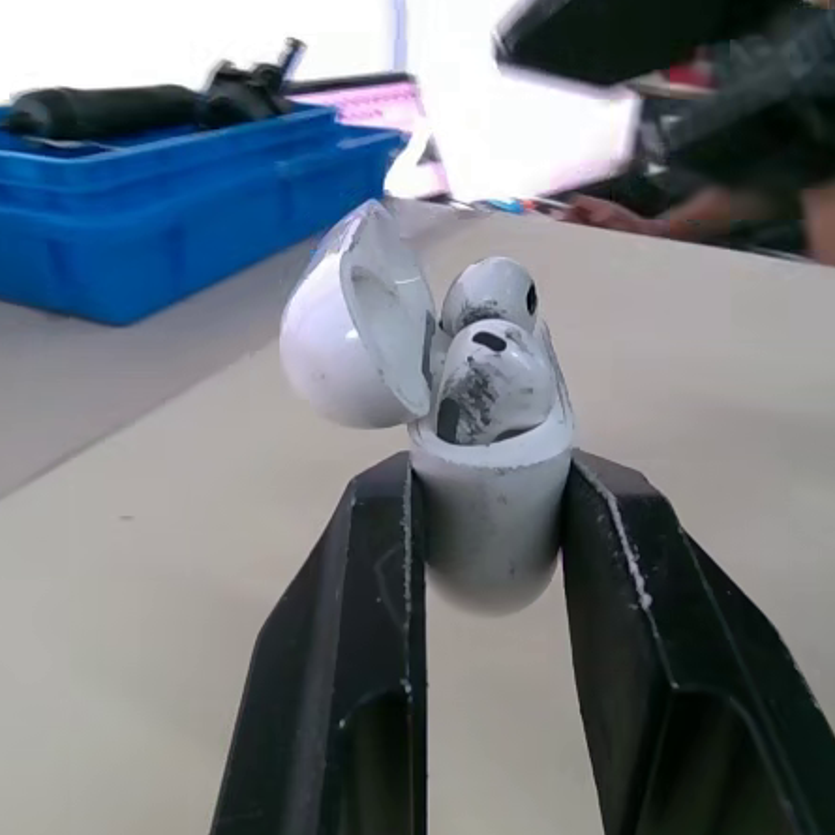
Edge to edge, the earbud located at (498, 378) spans 1.3 cm.
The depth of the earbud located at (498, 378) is 8.1 cm.
